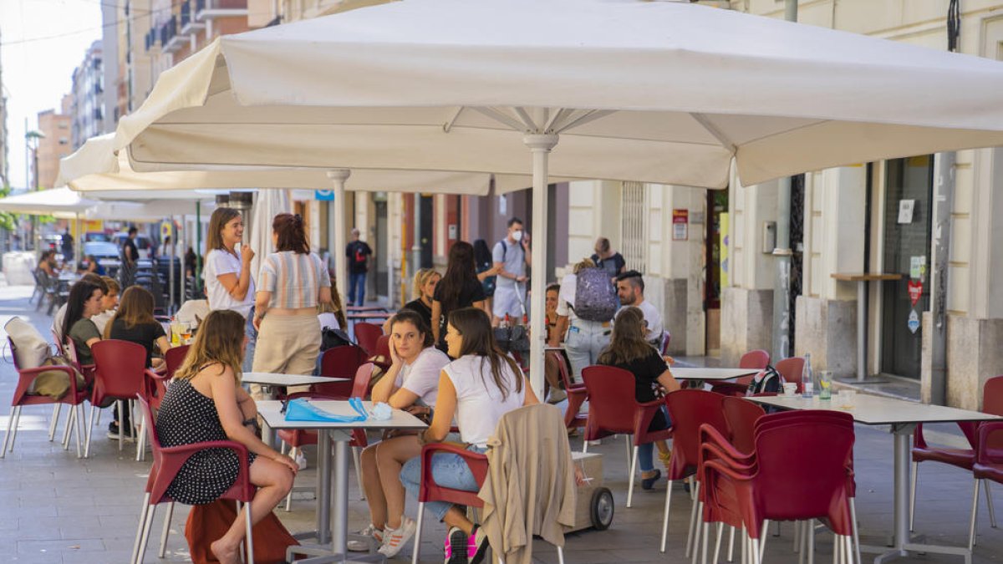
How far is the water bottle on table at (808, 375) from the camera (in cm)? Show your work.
Endpoints: (808, 353), (808, 397)
Actual span ≈ 25.9 cm
Apparent span = 397 - 353 = 44 px
Focal length ≈ 1310 px
Distance = focal length · actual span / apparent span = 1310 · 25.9 / 44 = 771.1 cm
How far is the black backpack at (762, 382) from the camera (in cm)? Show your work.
Endpoints: (747, 389), (782, 389)
Actual span ≈ 21.9 cm
Apparent span = 782 - 747 = 35 px
Distance = focal length · actual span / apparent span = 1310 · 21.9 / 35 = 819.7 cm
